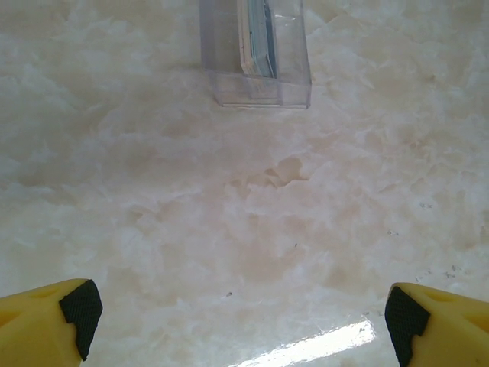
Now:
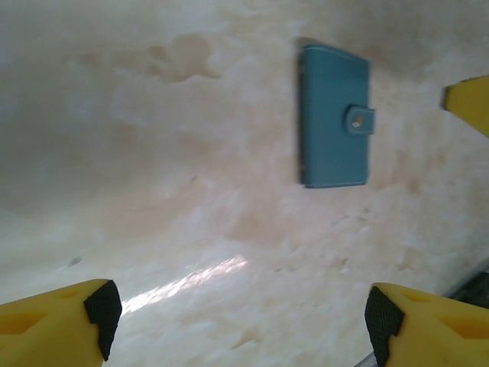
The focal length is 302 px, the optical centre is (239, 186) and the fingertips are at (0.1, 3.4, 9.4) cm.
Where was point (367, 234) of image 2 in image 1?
[460, 289]
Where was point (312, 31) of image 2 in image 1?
[375, 134]
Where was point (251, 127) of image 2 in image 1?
[333, 207]
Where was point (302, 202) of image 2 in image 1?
[383, 259]
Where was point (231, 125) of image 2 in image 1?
[319, 208]
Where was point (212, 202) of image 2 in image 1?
[309, 260]
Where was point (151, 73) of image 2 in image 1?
[267, 184]
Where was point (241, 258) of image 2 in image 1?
[333, 301]
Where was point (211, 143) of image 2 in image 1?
[306, 221]
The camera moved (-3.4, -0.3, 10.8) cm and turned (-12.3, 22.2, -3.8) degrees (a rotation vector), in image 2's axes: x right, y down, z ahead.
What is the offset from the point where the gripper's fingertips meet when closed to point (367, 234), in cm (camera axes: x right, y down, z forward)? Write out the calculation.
Same point in image 1: (460, 289)
Lens distortion: small
Without the rotation = (460, 289) rotated by (12.3, -22.2, 3.8) degrees = (305, 217)
Disparity in x = 305 - 367 = -62 px
Pixels from centre = 305 - 239 = 66 px
Depth = (focal length × move right - pixels from centre × move ahead) / disparity = (302 × (-3.4) - 66 × 10.8) / (-62) = (-1026.8 - 712.8) / (-62) = -1739.6 / (-62) = 28.1 cm
Right of the camera ≈ 12.1 cm
Down from the camera ≈ 4.5 cm
Offset = (right, down, depth) - fingertips = (12.1, 4.5, 28.1) - (0.1, 3.4, 9.4) = (12.0, 1.1, 18.7) cm
Between the fingers? no
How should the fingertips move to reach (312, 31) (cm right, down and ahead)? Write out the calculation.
Same point in image 1: (375, 134)
Lens distortion: small
Without the rotation = (375, 134) rotated by (12.3, -22.2, 3.8) degrees = (258, 77)
Disparity in x = 258 - 312 = -54 px
Pixels from centre = 258 - 239 = 19 px
Depth = (focal length × move right - pixels from centre × move ahead) / disparity = (302 × (-3.4) - 19 × 10.8) / (-54) = (-1026.8 - 205.2) / (-54) = -1232 / (-54) = 22.8 cm
Right of the camera ≈ 5.7 cm
Down from the camera ≈ -11.8 cm
Offset = (right, down, depth) - fingertips = (5.7, -11.8, 22.8) - (0.1, 3.4, 9.4) = (5.6, -15.2, 13.4) cm
Between the fingers? no
